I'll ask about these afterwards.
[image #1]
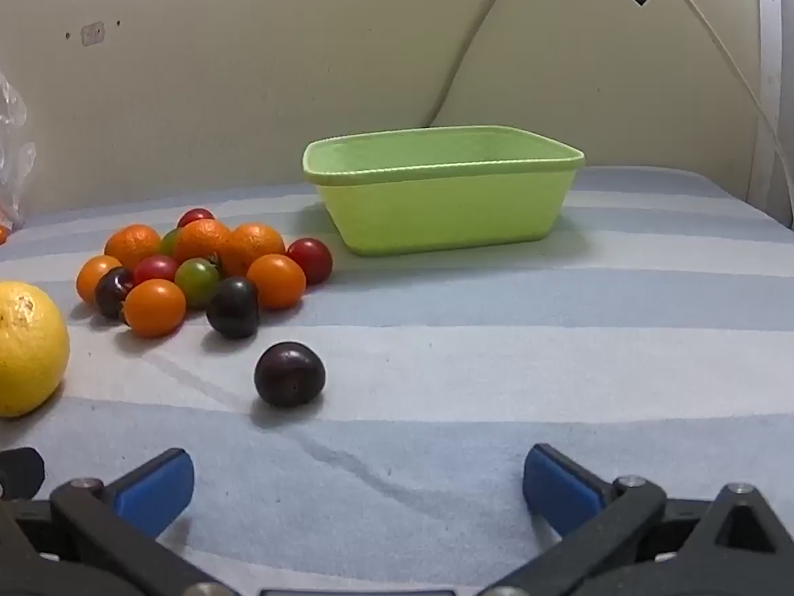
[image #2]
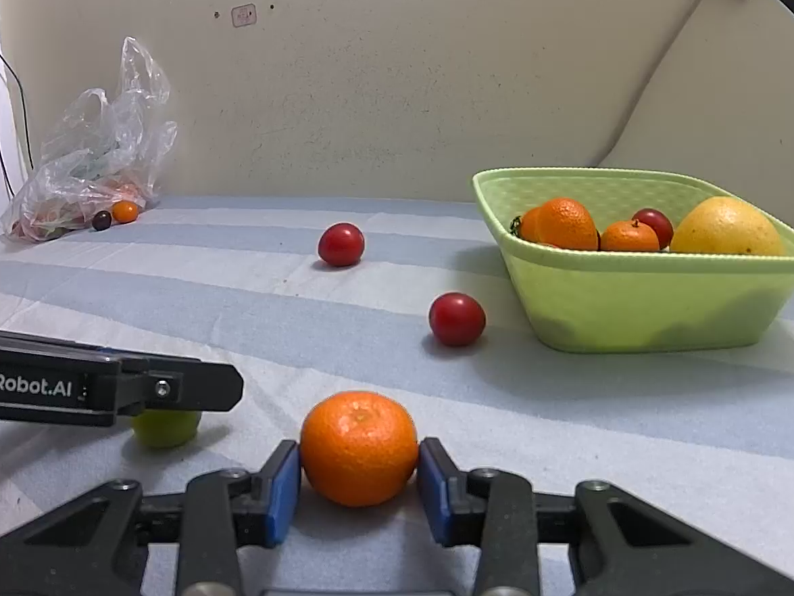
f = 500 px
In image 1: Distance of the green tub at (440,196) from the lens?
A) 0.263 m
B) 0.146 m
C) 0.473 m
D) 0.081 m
A
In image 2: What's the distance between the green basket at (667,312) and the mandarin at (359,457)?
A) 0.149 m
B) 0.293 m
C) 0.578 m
A
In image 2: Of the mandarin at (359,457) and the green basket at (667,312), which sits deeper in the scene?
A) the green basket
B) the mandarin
A
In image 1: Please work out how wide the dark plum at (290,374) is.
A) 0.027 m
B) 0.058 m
A
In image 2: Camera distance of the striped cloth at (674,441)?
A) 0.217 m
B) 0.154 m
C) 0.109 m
B
